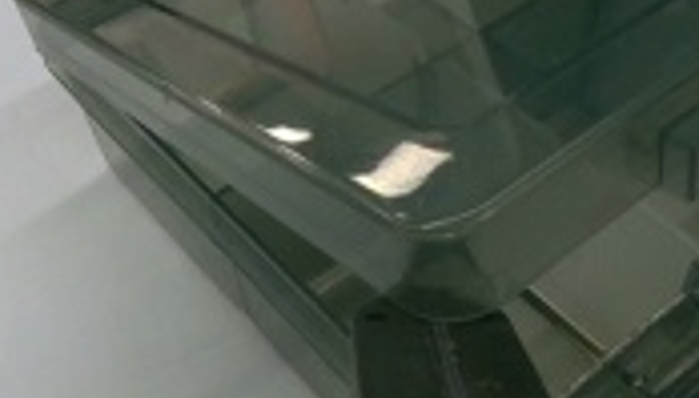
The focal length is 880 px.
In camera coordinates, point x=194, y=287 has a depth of 186 millimeters.
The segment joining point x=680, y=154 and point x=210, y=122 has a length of 66 millimeters.
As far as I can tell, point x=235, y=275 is 164 millimeters from the camera.
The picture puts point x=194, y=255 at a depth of 185 millimeters.
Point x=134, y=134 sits 168 millimeters from the camera.
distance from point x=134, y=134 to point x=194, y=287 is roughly 37 millimeters
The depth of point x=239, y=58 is 163 millimeters.
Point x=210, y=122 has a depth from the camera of 132 millimeters.
